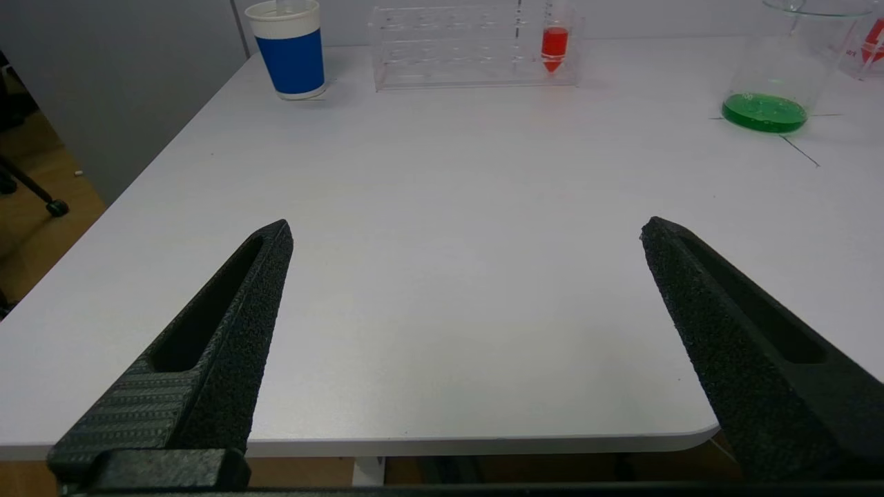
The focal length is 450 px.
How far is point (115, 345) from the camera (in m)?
0.266
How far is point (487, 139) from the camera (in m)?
0.442
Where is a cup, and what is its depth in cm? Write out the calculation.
Position in the image: (286, 33)
Edge pixels: (261, 51), (321, 47)
Span in the image = sqrt((321 - 261)**2 + (51 - 47)**2) = 60 px
Physical span ~ 6.7 cm
Depth = focal length * physical span / span in the image = 450 * 6.7 / 60 = 50.2 cm
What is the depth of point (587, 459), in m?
0.242
